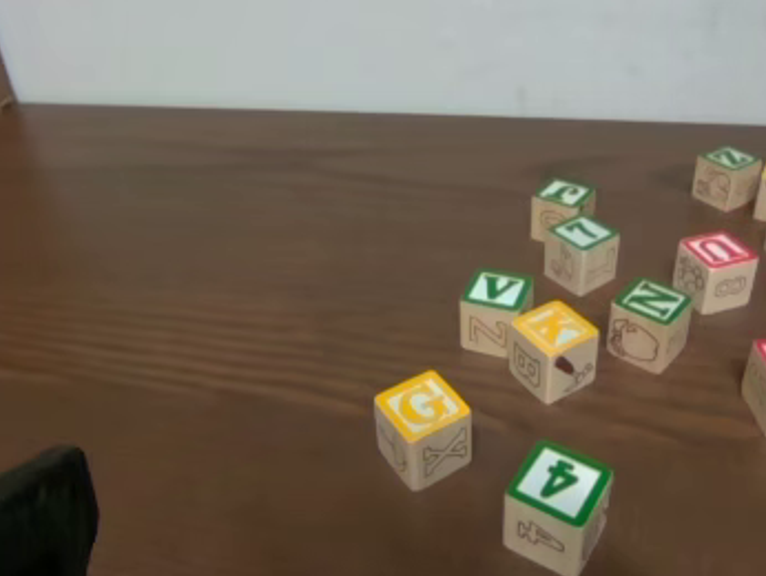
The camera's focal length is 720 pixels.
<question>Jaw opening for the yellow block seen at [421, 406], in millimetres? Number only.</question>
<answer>28</answer>
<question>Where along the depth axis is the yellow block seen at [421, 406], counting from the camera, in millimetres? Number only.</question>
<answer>290</answer>
